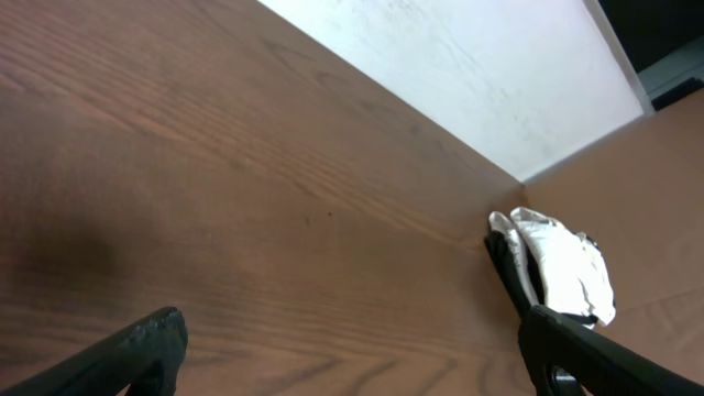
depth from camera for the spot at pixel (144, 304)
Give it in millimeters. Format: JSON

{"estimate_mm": 247}

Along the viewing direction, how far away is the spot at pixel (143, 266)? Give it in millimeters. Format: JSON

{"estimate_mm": 259}

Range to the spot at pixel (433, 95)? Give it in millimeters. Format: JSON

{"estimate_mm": 770}

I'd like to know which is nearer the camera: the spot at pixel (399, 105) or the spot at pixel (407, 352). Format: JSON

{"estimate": "spot at pixel (407, 352)"}

